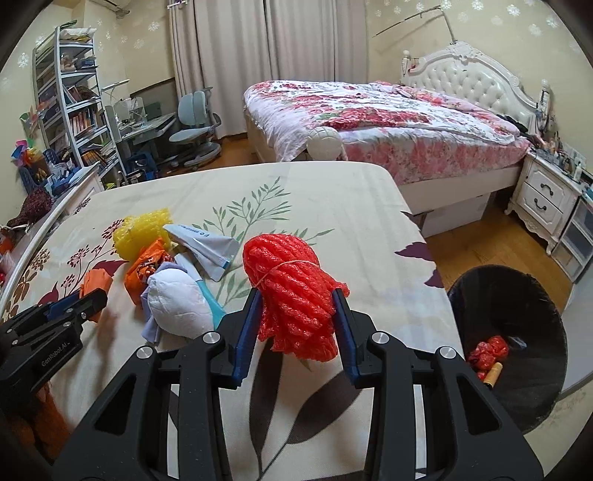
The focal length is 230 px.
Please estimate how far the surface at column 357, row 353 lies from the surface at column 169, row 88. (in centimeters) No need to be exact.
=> Looks like 303 centimeters.
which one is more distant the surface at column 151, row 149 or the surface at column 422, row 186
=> The surface at column 151, row 149 is farther.
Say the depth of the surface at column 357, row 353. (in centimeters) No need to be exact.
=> That's 7 centimeters.
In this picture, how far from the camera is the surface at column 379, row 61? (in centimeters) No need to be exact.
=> About 234 centimeters.
